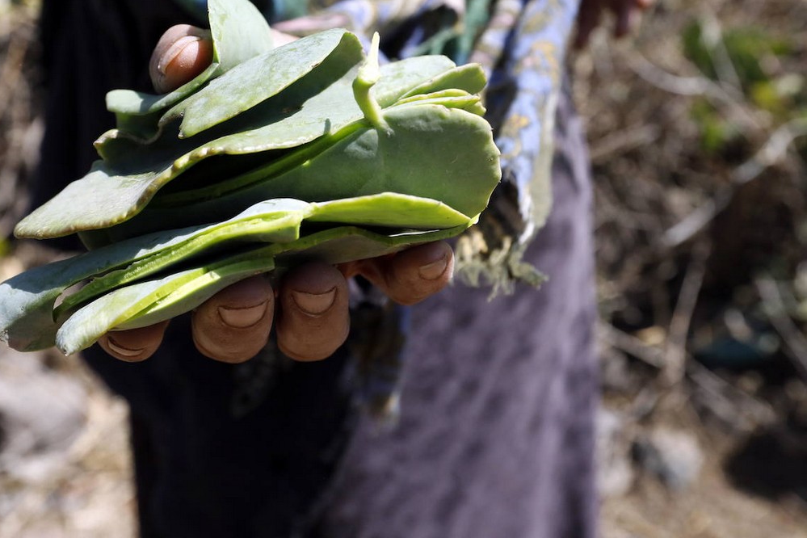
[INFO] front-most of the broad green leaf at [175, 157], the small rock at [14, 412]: the broad green leaf
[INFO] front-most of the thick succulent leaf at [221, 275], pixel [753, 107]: the thick succulent leaf at [221, 275]
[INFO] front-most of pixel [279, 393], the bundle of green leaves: the bundle of green leaves
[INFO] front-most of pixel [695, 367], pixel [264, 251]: pixel [264, 251]
